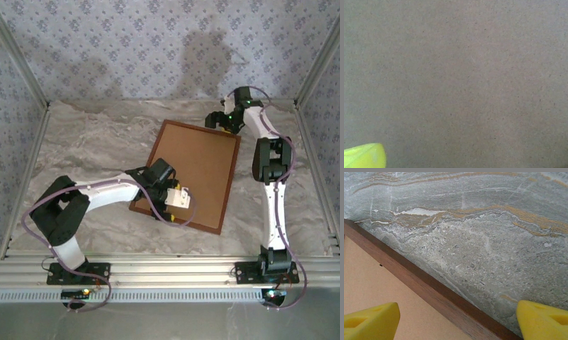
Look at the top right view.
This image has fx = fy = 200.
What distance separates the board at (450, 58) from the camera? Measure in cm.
11.2 centimetres.

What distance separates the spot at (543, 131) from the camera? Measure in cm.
9.9 centimetres.

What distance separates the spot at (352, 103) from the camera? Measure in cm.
13.9 centimetres.

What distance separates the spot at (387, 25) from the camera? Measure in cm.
13.0 centimetres.

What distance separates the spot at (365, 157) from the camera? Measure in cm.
8.4 centimetres.

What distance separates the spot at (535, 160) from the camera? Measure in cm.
10.1 centimetres.

